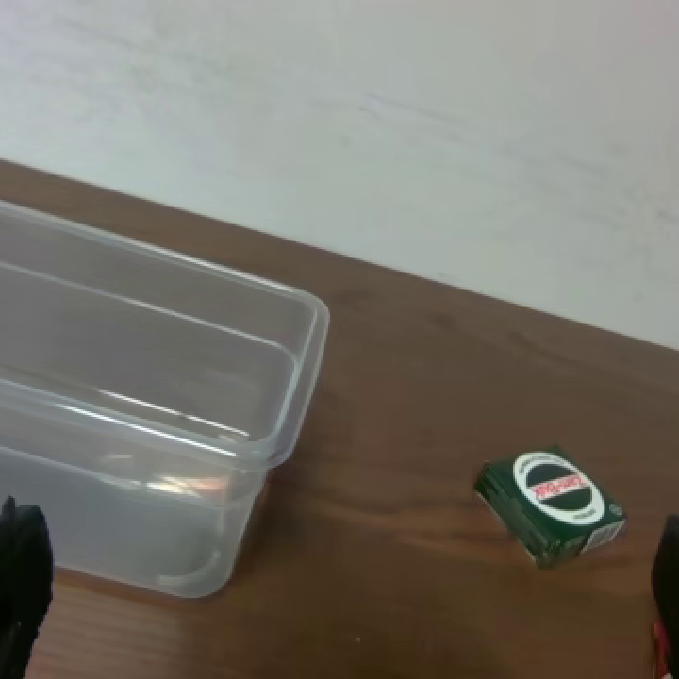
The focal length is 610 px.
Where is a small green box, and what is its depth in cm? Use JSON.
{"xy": [551, 506], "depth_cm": 34.0}
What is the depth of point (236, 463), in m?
0.209
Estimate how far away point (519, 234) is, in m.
0.593
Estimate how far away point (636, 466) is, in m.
0.444
